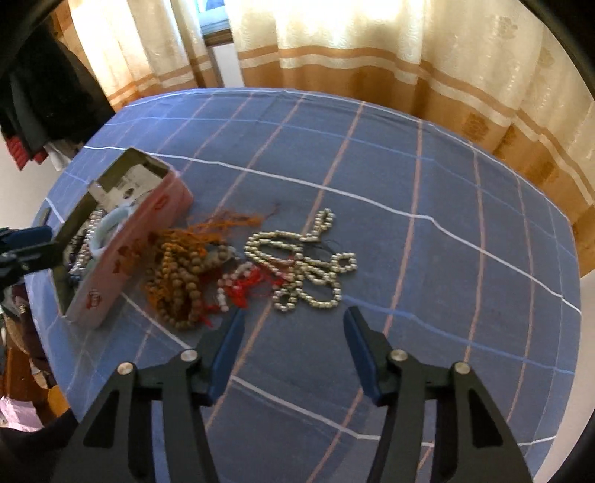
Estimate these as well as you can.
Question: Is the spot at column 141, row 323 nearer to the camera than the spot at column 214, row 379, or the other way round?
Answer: That would be the spot at column 214, row 379.

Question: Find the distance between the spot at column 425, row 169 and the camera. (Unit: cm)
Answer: The spot at column 425, row 169 sits about 21.5 cm away.

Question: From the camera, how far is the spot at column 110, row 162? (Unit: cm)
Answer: Around 30.9 cm.

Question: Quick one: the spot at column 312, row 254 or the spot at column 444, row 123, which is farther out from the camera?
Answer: The spot at column 444, row 123 is the farther one.

